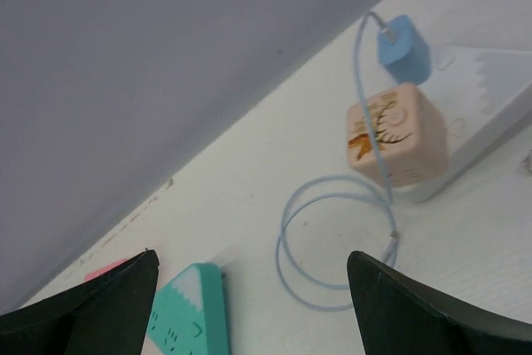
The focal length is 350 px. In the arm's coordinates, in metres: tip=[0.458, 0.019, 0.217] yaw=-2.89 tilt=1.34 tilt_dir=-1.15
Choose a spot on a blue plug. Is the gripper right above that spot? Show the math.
Blue plug: pixel (404, 57)
Spot straight below the gripper: (387, 314)
Offset right in the image ≈ 0.065 m
Offset up in the image ≈ 0.181 m
Image right, in the arm's axes = (cos(yaw), sin(yaw)) = (cos(-2.89), sin(-2.89)) = (-0.969, -0.249)
Image up, in the arm's axes = (-sin(yaw), cos(yaw)) = (0.249, -0.969)
Move = offset right * image right + offset up * image up = 0.065 * (-0.969, -0.249) + 0.181 * (0.249, -0.969) = (-0.018, -0.192) m
Goal = tip + move = (0.458, 0.019) + (-0.018, -0.192) = (0.440, -0.173) m
Distance to move = sqrt((-0.018)^2 + (-0.192)^2) = 0.193 m
Lined up (within 0.02 m)? 0.193 >= 0.02, so no
